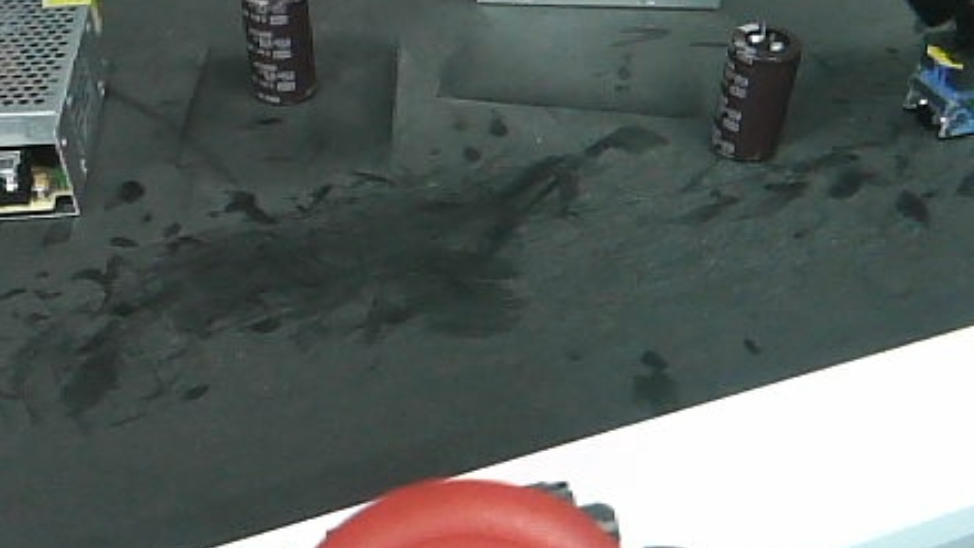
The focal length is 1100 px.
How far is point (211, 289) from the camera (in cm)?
41.9
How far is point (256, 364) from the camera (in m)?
0.390
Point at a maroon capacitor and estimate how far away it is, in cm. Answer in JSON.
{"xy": [764, 56], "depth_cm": 45.0}
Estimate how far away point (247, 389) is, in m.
0.381
